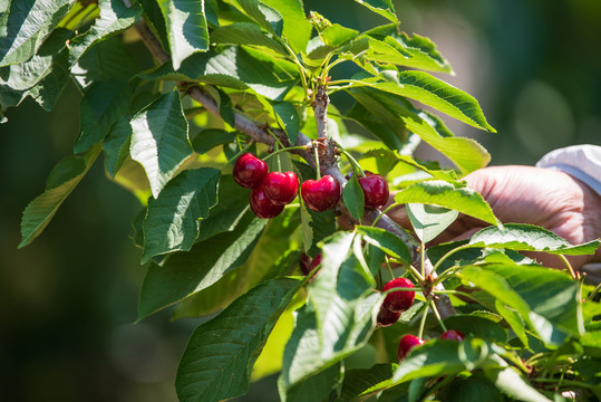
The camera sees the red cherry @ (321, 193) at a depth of 518 mm.
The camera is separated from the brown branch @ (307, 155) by 560 mm.
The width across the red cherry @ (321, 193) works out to 22 mm.
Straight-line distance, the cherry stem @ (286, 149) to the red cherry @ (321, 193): 43 mm.
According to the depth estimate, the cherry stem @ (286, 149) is 545 mm from the camera.
